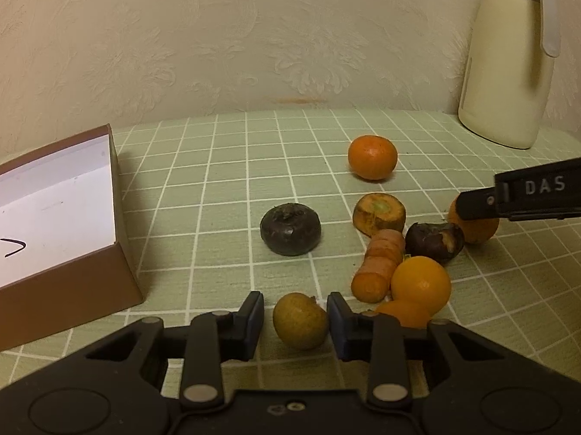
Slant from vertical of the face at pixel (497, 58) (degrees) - 2°
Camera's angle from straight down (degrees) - 52°
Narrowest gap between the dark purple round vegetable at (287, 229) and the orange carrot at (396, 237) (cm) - 3 centimeters
